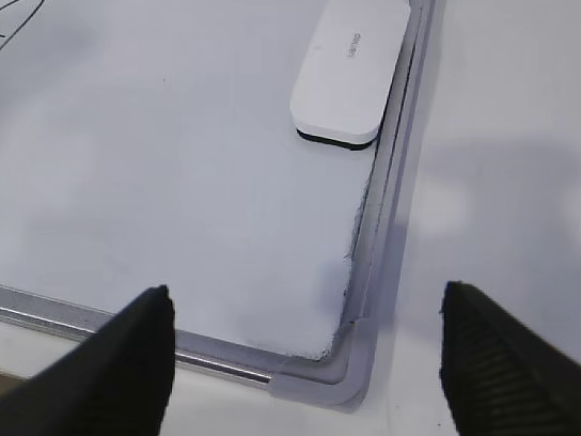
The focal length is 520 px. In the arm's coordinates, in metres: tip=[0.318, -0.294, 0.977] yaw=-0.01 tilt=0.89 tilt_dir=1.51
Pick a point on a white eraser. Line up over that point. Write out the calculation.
White eraser: at (341, 93)
Going straight down, the gripper lands at: (278, 405)
Error right in the image ~ 0.039 m
Error up in the image ~ 0.191 m
Image right, in the arm's axes = (cos(yaw), sin(yaw)) = (cos(-0.01), sin(-0.01)) = (1.000, -0.010)
Image up, in the arm's axes = (-sin(yaw), cos(yaw)) = (0.010, 1.000)
Move = error right * image right + error up * image up = 0.039 * (1.000, -0.010) + 0.191 * (0.010, 1.000) = (0.041, 0.191) m
Target = tip + move = (0.318, -0.294) + (0.041, 0.191) = (0.359, -0.103) m
Distance to move = sqrt(0.041**2 + 0.191**2) = 0.195 m
Lined up to begin with (within 0.02 m)? 0.195 >= 0.02, so no
